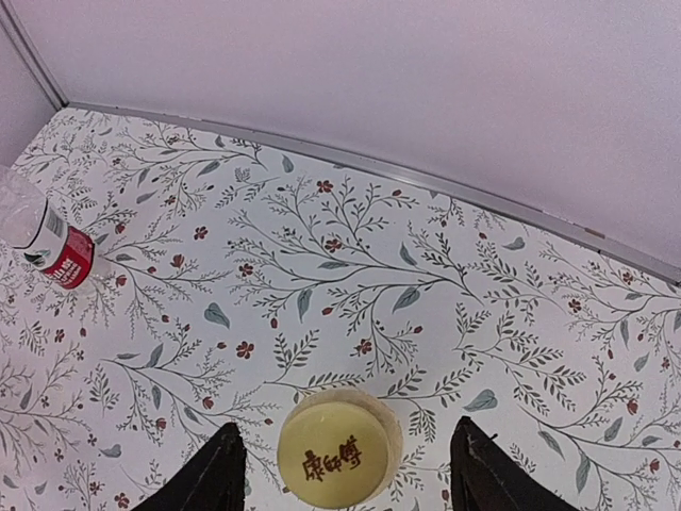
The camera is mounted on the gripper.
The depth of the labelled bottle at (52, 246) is 262 mm.
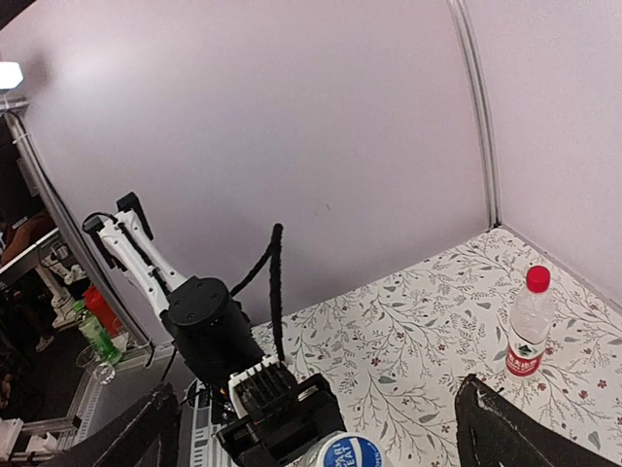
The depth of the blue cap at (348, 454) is 117 mm.
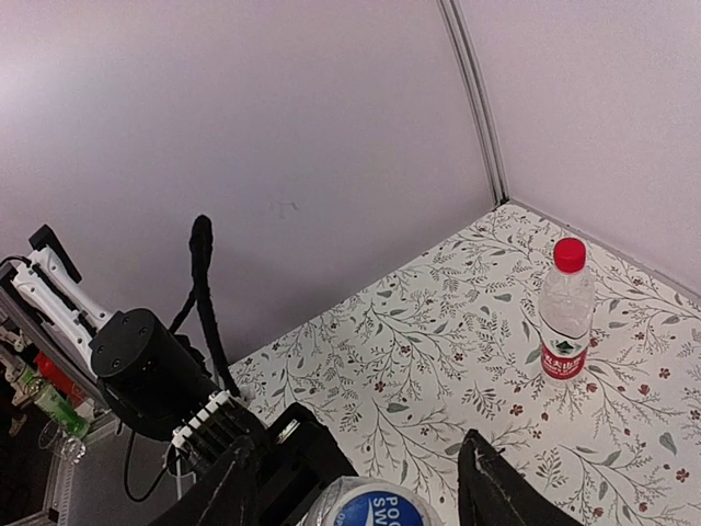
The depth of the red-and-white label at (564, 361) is 369 mm.
